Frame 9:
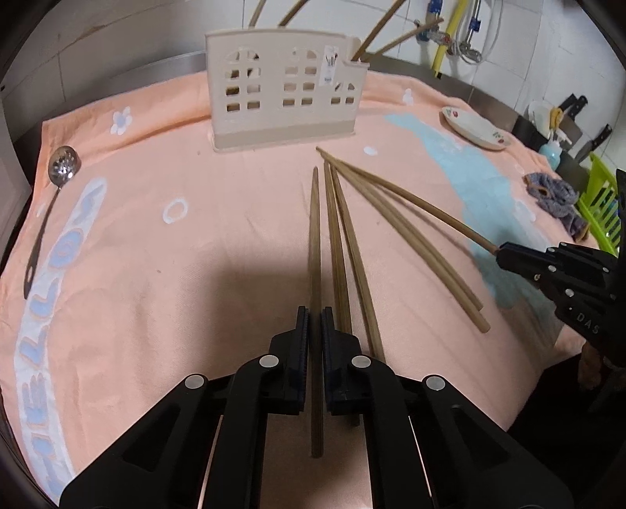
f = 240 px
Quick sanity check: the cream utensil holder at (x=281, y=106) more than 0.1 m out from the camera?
yes
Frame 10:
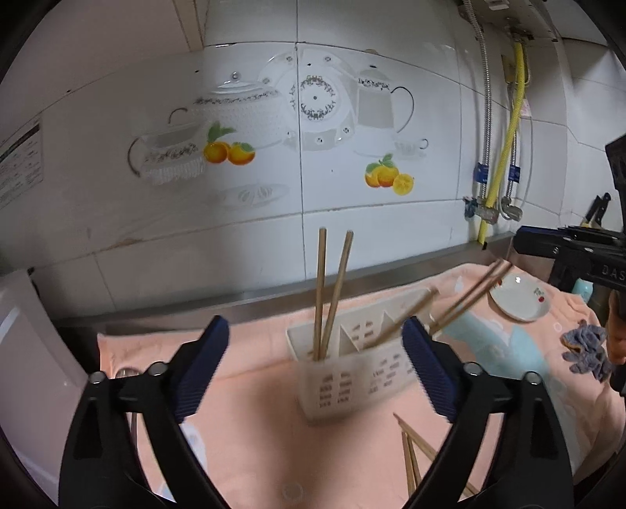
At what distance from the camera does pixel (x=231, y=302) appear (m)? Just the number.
0.329
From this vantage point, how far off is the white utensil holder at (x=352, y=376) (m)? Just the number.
0.226
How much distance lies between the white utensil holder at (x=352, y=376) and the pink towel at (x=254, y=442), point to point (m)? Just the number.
0.164
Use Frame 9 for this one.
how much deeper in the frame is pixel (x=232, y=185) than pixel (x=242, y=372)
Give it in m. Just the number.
0.137
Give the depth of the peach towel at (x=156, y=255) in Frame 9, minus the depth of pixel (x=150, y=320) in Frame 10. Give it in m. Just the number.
-0.136
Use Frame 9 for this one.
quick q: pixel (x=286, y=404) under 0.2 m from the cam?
yes
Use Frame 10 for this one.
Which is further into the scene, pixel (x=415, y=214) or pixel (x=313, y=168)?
pixel (x=415, y=214)
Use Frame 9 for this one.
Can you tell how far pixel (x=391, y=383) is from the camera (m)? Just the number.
0.067
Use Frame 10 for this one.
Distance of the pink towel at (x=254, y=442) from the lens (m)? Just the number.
0.232
